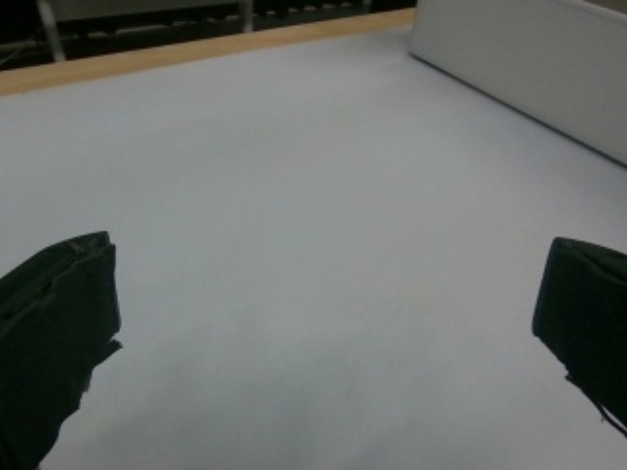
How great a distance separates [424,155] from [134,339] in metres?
0.241

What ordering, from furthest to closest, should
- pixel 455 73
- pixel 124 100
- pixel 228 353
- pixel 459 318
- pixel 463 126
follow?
pixel 455 73 > pixel 463 126 > pixel 124 100 > pixel 459 318 > pixel 228 353

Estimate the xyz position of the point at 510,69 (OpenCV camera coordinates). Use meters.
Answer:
(0.173, -0.146, 0.384)

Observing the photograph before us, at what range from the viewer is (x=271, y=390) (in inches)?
7.17

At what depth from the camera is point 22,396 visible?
5.8 cm

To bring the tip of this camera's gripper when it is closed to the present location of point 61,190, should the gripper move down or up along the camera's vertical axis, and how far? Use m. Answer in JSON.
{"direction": "up", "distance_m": 0.035}

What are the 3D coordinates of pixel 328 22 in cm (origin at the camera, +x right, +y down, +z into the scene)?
(1.9, -29.1, 58.3)

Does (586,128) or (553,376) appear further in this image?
(586,128)

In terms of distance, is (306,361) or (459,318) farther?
(459,318)

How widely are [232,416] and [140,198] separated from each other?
5.81 inches

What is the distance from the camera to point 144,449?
15.8cm

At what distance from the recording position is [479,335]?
21.7cm

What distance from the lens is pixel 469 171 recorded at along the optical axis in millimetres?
320

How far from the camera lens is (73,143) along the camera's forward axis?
288 mm

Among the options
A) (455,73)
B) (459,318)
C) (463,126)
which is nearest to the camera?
(459,318)

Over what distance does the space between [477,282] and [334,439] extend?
4.80 inches

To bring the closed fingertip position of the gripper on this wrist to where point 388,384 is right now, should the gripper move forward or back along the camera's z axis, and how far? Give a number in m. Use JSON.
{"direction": "forward", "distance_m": 0.078}

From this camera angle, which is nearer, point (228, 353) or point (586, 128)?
point (228, 353)

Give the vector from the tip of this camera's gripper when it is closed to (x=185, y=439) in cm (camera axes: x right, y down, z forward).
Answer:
(-5.2, 7.3, 4.9)

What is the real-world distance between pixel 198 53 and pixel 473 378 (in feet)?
1.415

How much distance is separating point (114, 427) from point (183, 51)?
422 millimetres

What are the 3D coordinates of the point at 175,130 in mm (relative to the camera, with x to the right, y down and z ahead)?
(-104, -79, 315)

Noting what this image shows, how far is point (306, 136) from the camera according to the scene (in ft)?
1.079

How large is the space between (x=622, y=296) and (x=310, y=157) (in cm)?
25.2

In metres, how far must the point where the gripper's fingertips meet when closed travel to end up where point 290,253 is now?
0.127

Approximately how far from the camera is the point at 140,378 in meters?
0.177

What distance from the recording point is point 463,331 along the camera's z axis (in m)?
0.218
